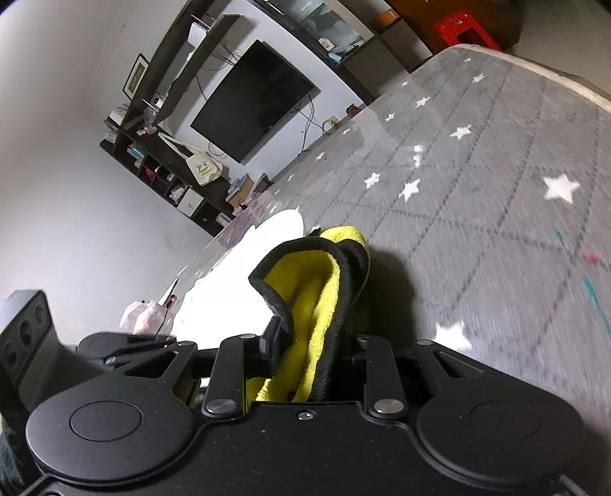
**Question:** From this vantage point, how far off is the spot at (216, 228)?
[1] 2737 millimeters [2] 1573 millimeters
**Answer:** 1

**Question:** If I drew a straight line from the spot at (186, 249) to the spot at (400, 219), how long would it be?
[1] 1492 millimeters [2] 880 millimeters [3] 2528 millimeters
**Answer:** 3

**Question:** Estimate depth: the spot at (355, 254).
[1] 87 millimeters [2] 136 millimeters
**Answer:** 2

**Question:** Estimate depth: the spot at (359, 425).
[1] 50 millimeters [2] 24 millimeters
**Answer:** 1

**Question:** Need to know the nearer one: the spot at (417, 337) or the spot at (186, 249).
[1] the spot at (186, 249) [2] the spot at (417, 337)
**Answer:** 2

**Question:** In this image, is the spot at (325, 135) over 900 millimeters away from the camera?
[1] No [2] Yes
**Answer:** 2

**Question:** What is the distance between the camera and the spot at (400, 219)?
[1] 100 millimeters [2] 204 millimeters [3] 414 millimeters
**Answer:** 2

